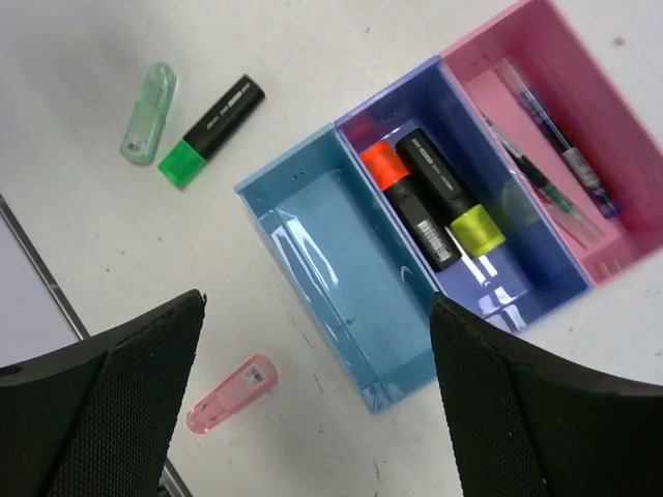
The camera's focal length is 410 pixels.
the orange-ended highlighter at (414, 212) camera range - 11.7 in
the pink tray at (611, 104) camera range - 9.4 in
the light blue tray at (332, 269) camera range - 12.6 in
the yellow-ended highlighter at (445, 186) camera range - 11.5 in
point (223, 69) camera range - 13.3 in
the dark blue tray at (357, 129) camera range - 10.7 in
